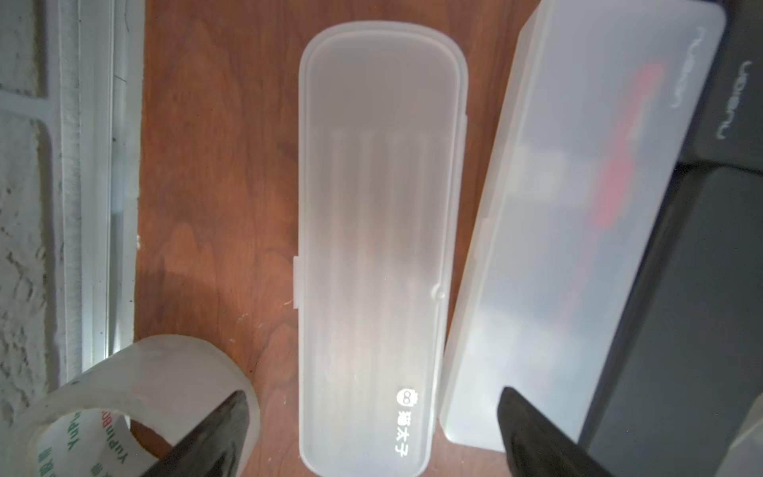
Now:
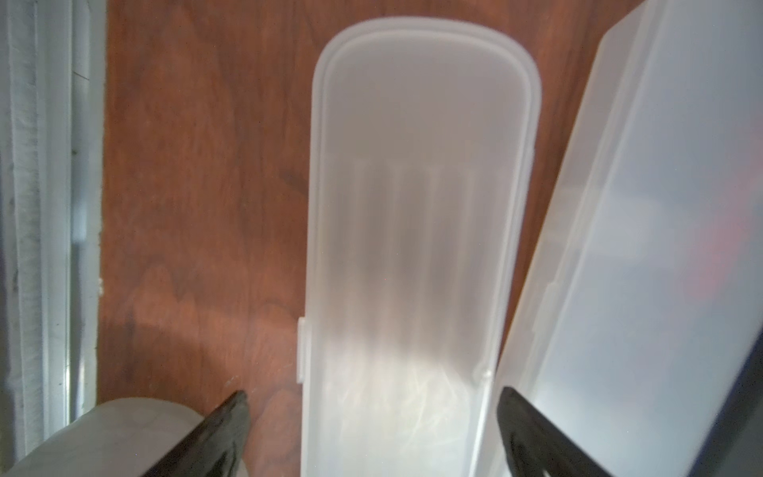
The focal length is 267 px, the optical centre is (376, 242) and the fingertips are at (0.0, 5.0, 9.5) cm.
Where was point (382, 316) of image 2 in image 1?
[359, 252]
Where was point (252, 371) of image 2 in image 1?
[259, 308]
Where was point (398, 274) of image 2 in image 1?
[370, 217]
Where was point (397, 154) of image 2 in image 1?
[366, 124]
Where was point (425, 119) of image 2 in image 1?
[385, 97]
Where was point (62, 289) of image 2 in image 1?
[104, 251]
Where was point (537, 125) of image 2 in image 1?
[467, 100]
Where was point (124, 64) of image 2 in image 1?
[158, 66]
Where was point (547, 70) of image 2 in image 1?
[479, 56]
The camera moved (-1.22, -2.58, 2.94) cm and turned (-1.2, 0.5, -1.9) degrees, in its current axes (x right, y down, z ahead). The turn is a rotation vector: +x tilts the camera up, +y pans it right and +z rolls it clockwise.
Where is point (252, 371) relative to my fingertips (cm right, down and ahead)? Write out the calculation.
In image 1: (259, 308)
Lens distortion: small
Corrected for the turn = (259, 308) rotated by (1.2, -0.5, 1.9) degrees = (255, 298)
Shift in y = 298 - 371 = -73 px
Pixels from centre = 298 - 242 = 56 px
Depth = (focal length * move down - pixels from centre * move ahead) / shift = (267 * (-2.58) - 56 * 2.94) / (-73) = (-688.86 - 164.64) / (-73) = -853.5 / (-73) = 11.7 cm
Right of the camera ≈ -5.4 cm
Down from the camera ≈ 5.2 cm
From the fingertips = (right, down, depth) - fingertips = (-5.4, 5.2, 11.7) - (0.0, 5.0, 9.5) = (-5.4, 0.2, 2.2) cm
Between the fingers? no
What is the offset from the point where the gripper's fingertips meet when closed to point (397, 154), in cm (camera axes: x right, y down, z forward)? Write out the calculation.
In image 1: (366, 124)
Lens distortion: small, but non-square pixels can throw off triangulation
Depth by eye ≈ 10.2 cm
Right of the camera ≈ 0.8 cm
Down from the camera ≈ -3.2 cm
From the fingertips = (right, down, depth) - fingertips = (0.8, -3.2, 10.2) - (0.0, 5.0, 9.5) = (0.8, -8.2, 0.7) cm
Between the fingers? no
